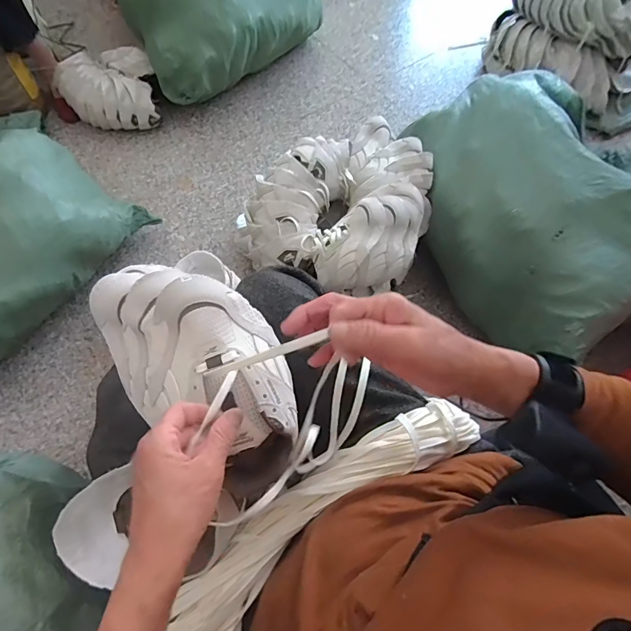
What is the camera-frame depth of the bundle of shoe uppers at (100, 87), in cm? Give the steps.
Opposite edges: (55, 86), (150, 86)
Real size across the view ≈ 30.3 cm
Size in the image = 150 − 55 = 95 px
Focal length ≈ 400 px
Distance = focal length × real size ÷ size in the image = 400 × 30.3 ÷ 95 = 127.6 cm
